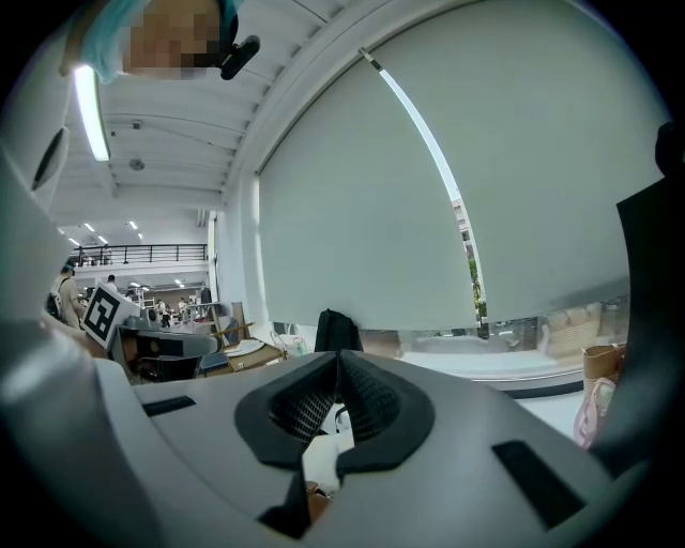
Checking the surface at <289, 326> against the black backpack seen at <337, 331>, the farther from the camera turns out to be the surface at <289, 326>.
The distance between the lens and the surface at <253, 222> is 1.626 meters.
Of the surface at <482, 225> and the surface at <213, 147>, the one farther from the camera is the surface at <213, 147>.
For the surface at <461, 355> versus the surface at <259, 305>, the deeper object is the surface at <259, 305>.
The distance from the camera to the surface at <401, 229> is 0.651 meters.
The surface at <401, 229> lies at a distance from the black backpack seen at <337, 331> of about 0.589 meters.
